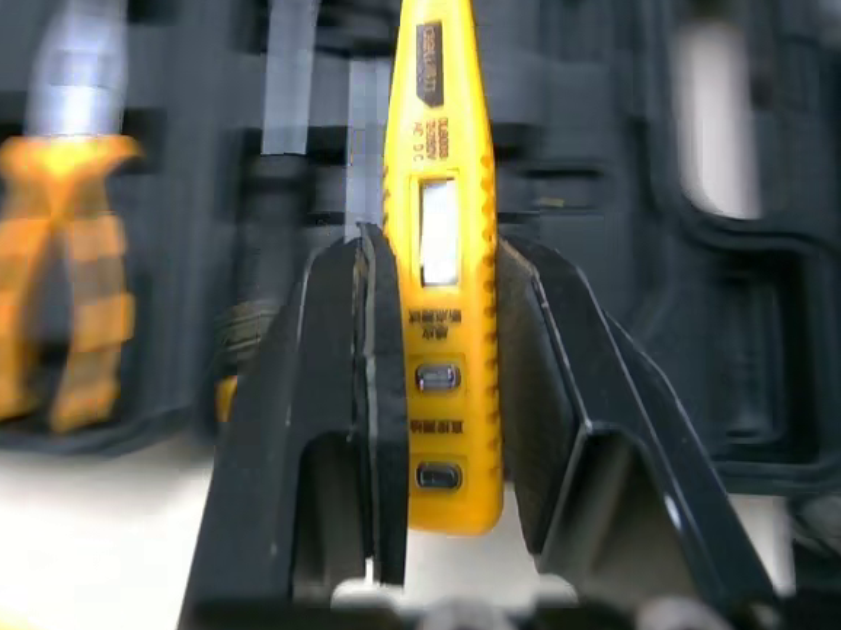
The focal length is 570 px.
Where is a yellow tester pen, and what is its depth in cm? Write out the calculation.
Location: (440, 210)
Endpoints: (387, 234), (495, 232)
Size in the image = sqrt((495 - 387)**2 + (234 - 232)**2) = 108 px
Real size ~ 1.6 cm
Depth = focal length * real size / size in the image = 570 * 1.6 / 108 = 8.4 cm
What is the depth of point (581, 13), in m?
0.204
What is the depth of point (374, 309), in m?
0.068
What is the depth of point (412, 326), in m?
0.085
